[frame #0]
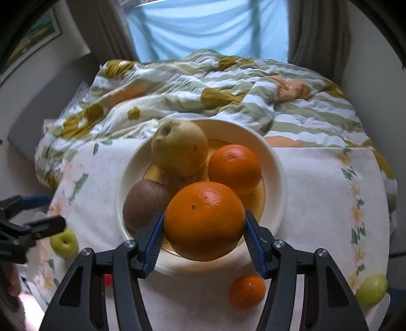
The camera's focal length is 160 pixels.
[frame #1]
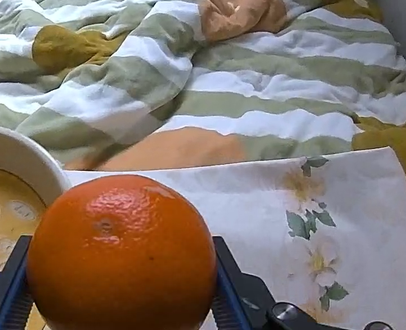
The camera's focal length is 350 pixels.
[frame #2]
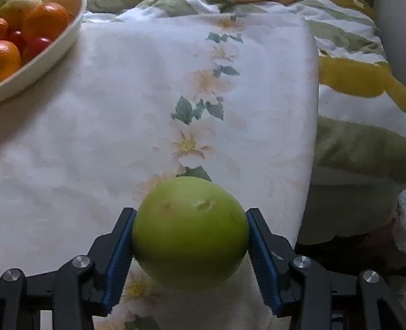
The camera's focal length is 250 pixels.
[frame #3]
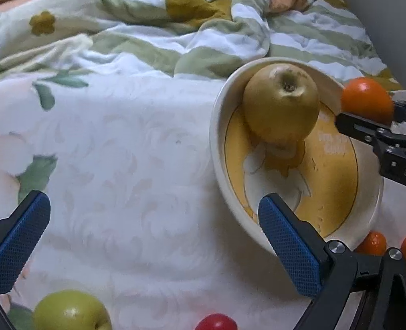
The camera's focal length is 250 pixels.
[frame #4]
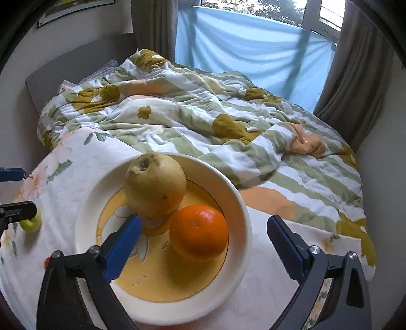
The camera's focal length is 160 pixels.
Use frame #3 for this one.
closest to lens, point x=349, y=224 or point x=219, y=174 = Point x=219, y=174.
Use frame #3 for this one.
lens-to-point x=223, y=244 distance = 197 millimeters.
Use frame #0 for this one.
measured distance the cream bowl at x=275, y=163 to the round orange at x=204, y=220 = 116 millimeters.
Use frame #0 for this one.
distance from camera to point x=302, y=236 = 146 millimeters.
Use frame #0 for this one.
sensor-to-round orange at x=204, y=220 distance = 89 millimeters.
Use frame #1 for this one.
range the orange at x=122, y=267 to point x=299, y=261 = 162 millimeters.
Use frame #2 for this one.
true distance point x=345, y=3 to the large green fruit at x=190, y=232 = 914 millimeters.
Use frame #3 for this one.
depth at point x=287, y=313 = 187 millimeters.
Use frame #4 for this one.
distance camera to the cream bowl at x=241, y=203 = 166 millimeters.
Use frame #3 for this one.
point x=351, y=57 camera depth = 628 millimeters.
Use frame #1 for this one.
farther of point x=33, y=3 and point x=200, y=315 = Point x=33, y=3.
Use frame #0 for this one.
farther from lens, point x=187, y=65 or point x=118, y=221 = Point x=187, y=65.
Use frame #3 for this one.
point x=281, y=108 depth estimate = 183 millimeters.
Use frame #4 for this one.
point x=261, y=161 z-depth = 437 millimeters.
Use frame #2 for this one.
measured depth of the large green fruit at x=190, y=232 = 88 millimeters.
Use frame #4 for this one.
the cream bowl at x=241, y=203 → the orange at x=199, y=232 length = 62 millimeters.
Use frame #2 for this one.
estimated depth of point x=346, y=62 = 365 millimeters.
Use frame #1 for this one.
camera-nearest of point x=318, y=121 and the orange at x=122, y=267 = The orange at x=122, y=267.
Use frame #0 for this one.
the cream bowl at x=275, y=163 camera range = 163 millimeters.
